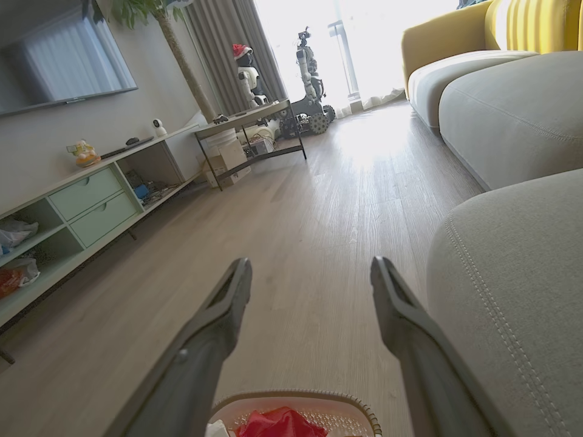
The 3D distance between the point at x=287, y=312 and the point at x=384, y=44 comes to 3.66 m.
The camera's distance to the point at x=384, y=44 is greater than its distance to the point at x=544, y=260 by 3.21 m.
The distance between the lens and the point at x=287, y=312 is 0.90 m.
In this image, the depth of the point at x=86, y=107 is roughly 2.20 m.
